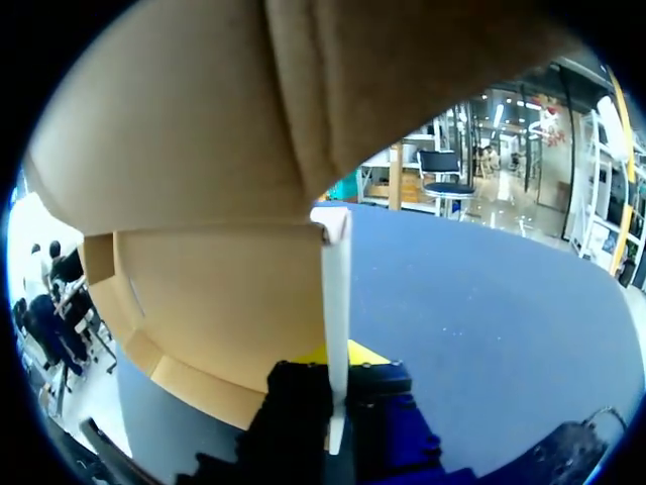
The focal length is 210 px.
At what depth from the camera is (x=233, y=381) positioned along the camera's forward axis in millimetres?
136

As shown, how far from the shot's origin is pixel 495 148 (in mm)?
2906

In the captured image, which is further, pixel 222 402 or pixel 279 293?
pixel 222 402

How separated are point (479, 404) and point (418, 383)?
6.0cm

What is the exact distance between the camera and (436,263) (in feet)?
0.973

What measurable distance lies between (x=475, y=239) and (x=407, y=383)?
0.382 meters

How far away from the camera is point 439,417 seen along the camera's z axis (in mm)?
113

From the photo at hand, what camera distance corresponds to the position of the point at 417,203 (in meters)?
2.391

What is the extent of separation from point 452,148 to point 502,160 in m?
2.028

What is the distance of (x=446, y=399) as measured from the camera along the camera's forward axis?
0.411ft

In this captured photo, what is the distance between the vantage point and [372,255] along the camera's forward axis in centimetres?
34.3

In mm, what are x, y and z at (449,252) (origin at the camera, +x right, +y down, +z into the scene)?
(187, -13, 320)

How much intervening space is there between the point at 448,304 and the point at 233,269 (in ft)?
0.737

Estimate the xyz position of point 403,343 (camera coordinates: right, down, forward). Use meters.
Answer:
(0.063, 0.080, 0.186)

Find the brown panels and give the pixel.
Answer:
(203, 152)

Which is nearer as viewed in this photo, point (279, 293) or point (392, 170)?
point (279, 293)

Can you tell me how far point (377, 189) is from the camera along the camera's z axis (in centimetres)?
284.4

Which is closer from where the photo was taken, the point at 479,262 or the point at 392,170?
the point at 479,262
